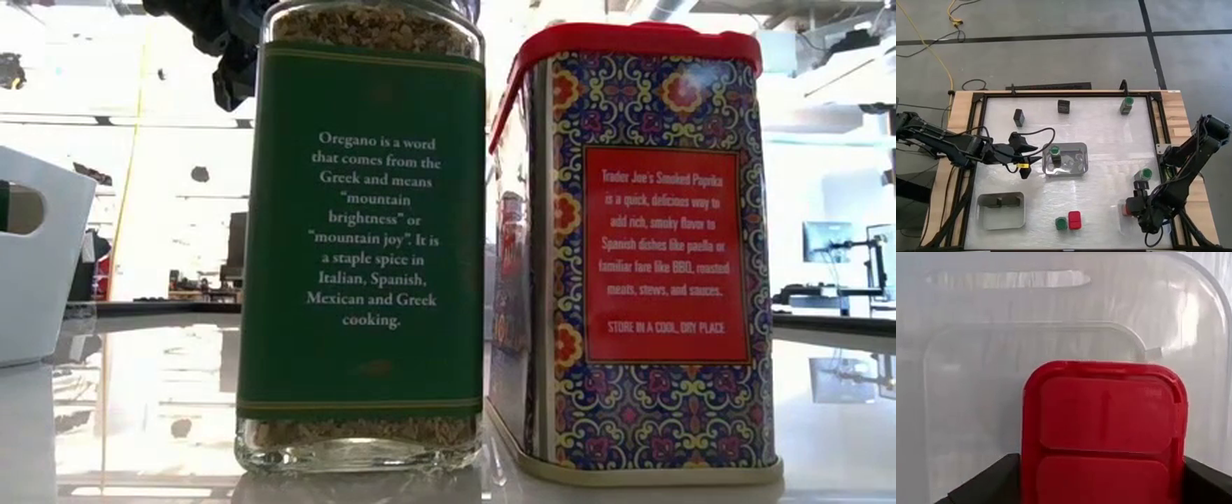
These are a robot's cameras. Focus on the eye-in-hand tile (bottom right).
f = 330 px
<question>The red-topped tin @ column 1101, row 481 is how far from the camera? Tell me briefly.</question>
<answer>Estimated at 94mm.</answer>
